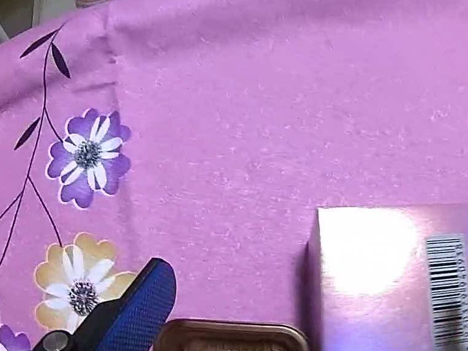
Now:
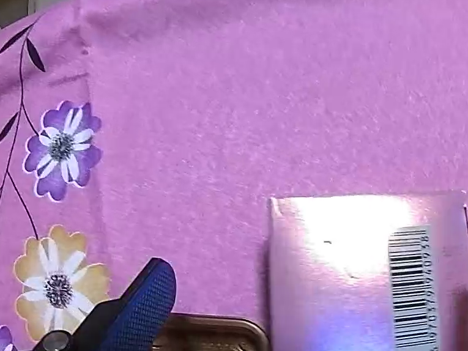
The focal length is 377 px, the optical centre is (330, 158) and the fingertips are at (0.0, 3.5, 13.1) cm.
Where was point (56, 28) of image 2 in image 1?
[83, 35]
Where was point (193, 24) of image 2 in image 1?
[223, 39]
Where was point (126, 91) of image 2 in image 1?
[156, 102]
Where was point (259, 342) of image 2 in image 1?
[294, 348]
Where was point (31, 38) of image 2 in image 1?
[57, 44]
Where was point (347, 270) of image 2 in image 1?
[389, 275]
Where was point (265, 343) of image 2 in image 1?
[303, 348]
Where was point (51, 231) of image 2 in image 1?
[76, 238]
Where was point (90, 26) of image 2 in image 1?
[119, 35]
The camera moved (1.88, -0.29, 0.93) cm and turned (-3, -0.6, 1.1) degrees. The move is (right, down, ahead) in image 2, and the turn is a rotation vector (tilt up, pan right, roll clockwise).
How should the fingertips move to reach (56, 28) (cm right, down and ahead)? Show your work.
Match in image 1: (83, 35)
Lens distortion: too large to triangulate
Estimated depth ~ 19.9 cm
Right of the camera ~ -19.0 cm
Down from the camera ~ -9.0 cm
From the fingertips = (right, down, depth) - fingertips = (-19.0, -9.0, 19.9) - (0.0, 3.5, 13.1) = (-19.0, -12.5, 6.8) cm
Would closing now pinch that exact spot? no
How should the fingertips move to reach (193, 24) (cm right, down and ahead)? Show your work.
Match in image 1: (223, 39)
Lens distortion: too large to triangulate
Estimated depth ~ 22.3 cm
Right of the camera ~ -9.0 cm
Down from the camera ~ -8.7 cm
From the fingertips = (right, down, depth) - fingertips = (-9.0, -8.7, 22.3) - (0.0, 3.5, 13.1) = (-9.0, -12.2, 9.2) cm
Would closing now pinch that exact spot? no
